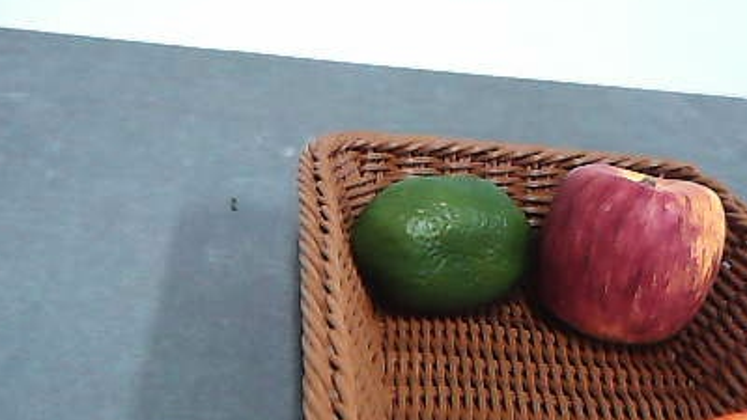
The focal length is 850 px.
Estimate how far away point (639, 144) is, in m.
0.615
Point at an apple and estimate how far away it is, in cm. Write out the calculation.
Pixel: (632, 241)
Edges: (542, 238), (715, 275)
Size in pixels = sqrt((715 - 542)**2 + (275 - 238)**2) = 177 px
Physical size ~ 6.8 cm
Depth = focal length * physical size / size in pixels = 850 * 6.8 / 177 = 32.7 cm
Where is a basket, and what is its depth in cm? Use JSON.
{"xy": [400, 389], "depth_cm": 32.1}
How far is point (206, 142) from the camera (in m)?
0.536
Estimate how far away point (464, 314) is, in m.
0.371
